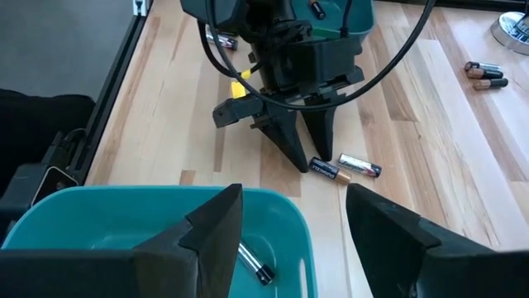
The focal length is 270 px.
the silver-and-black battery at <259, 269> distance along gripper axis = 3.7 inches
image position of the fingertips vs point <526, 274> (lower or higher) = higher
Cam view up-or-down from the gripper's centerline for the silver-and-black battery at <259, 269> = down
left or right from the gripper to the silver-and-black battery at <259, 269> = left
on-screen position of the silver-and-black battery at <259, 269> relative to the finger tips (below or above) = below
